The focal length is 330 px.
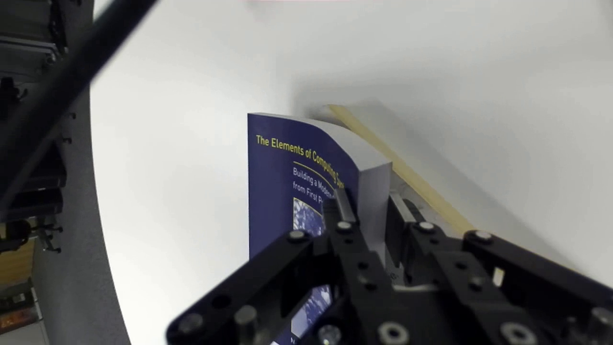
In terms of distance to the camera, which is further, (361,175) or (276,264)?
(361,175)

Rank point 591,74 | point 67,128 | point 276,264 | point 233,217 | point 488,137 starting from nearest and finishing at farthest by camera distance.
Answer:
point 276,264 → point 591,74 → point 488,137 → point 233,217 → point 67,128

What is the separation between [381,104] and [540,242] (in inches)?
5.63

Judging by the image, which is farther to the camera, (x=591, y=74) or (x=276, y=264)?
(x=591, y=74)

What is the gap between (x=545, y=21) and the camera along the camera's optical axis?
19.2cm

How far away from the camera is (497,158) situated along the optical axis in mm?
215

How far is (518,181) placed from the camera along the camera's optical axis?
0.209 m

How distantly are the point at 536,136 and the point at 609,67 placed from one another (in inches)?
1.86

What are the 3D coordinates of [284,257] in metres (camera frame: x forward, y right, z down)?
(0.108, -0.006, 0.028)

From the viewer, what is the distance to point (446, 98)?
23.2 centimetres

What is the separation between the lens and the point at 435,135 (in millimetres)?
239

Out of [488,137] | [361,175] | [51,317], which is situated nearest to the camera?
[361,175]

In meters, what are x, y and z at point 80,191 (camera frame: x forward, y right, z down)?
(3.220, -2.168, 0.190)

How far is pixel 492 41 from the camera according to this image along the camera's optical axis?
0.689 ft

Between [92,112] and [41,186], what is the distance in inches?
141.01

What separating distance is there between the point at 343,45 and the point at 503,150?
0.150 m

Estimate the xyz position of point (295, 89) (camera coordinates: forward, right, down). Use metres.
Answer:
(0.322, -0.006, -0.081)

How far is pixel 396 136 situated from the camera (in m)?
0.259

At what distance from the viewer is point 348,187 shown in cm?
15.9

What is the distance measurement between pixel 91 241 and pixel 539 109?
377.1 cm

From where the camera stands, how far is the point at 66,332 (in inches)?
166.40

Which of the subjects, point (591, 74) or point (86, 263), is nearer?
point (591, 74)

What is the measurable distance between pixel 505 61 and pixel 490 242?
0.146m
